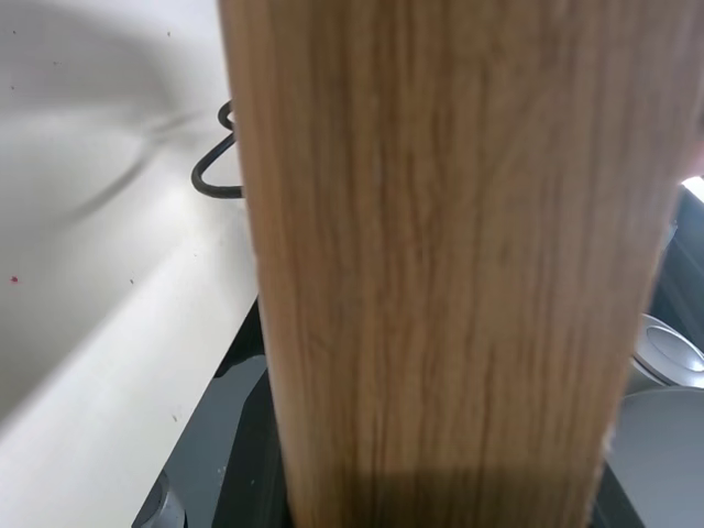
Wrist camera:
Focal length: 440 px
> Depth of the point at 601,218 from the viewer? (Unit: cm)
5 centimeters.
> Depth of the point at 120,439 from the viewer? (Unit: cm)
18 centimeters.
> Depth of the point at 685,89 from the viewer? (Unit: cm)
4 centimeters.
> Depth of the point at 287,187 from the viewer? (Unit: cm)
5 centimeters.
